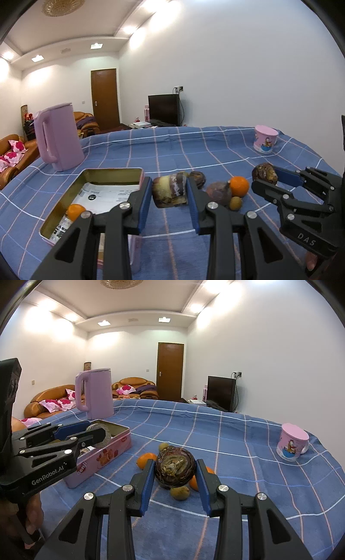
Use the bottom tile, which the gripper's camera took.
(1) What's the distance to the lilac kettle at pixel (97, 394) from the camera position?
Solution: 46.4 centimeters
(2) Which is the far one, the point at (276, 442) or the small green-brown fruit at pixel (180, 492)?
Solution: The point at (276, 442)
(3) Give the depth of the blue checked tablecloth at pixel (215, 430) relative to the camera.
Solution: 41.9 centimeters
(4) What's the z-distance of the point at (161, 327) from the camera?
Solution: 350.4 centimeters
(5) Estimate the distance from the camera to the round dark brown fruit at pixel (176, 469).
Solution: 10.2 centimeters
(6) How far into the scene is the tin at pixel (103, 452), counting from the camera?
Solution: 23.6 centimeters
